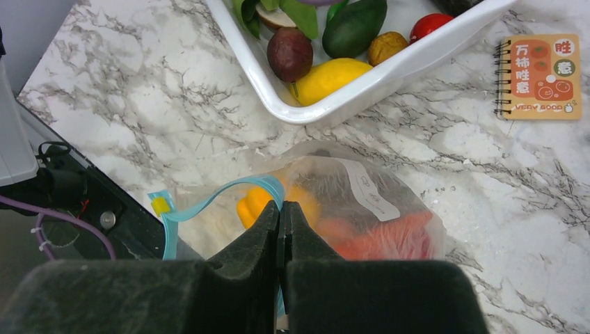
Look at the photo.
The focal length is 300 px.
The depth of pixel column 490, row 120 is 370 mm.
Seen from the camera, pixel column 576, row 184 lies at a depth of 341 mm.
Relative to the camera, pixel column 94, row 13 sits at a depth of 551 mm.
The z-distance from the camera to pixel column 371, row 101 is 358 mm.
